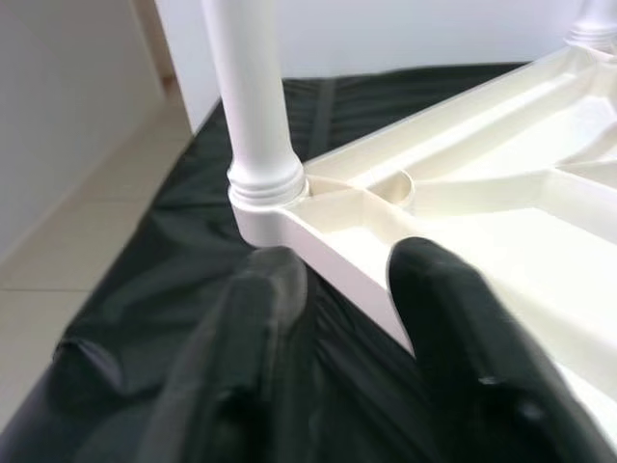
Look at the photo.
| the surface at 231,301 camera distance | 0.069 m |
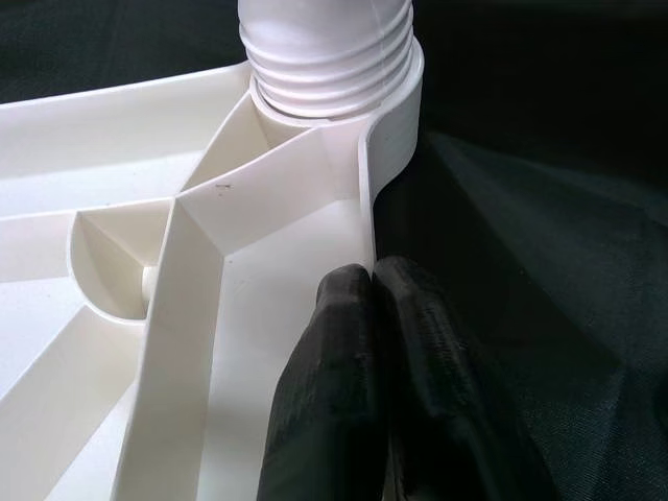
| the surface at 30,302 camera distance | 0.177 m |
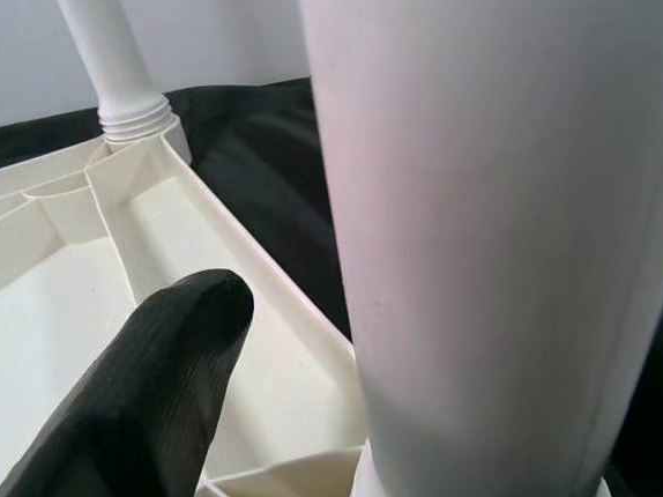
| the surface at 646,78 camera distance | 0.041 m |
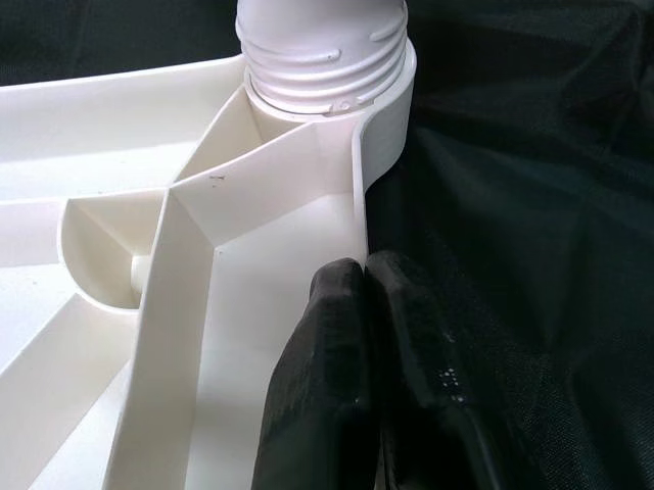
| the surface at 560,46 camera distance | 0.191 m |
